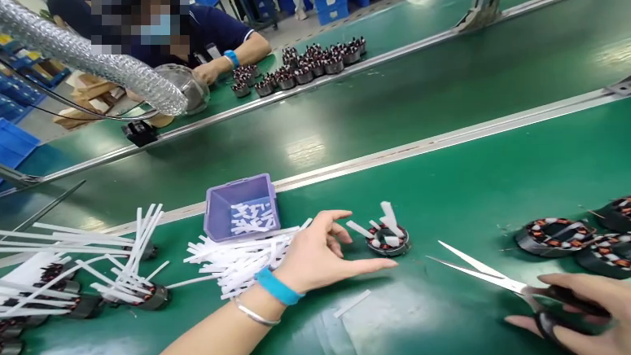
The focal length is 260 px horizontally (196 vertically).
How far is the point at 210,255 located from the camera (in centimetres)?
37.8

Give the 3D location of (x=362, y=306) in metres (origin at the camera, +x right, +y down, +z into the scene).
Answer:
(0.058, 0.206, 0.289)

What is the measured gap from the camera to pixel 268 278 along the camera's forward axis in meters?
0.252

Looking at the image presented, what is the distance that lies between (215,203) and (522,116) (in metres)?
0.527

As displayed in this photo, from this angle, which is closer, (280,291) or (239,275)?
(280,291)

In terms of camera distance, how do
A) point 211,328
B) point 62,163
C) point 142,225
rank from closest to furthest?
point 211,328 < point 142,225 < point 62,163

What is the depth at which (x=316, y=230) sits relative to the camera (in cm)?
27.6

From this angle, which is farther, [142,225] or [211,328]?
[142,225]

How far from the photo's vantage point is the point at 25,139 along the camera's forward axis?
3.456 ft

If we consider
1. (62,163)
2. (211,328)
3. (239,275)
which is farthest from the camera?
(62,163)

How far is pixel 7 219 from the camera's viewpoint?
732 mm

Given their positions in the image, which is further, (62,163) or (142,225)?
(62,163)

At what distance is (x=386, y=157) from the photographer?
486mm

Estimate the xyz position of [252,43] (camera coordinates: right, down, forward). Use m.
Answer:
(-0.231, -0.608, 1.007)

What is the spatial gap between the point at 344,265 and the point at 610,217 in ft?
0.967

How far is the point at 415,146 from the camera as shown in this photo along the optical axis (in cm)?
49.7

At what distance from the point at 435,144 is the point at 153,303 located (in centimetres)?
56.6

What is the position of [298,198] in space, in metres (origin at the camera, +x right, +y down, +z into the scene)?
(-0.031, 0.049, 0.452)

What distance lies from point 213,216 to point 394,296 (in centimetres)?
30.7

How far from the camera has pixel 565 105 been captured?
489mm

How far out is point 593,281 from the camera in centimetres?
21.7

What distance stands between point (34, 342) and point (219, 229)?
430 millimetres

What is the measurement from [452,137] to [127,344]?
2.213 ft
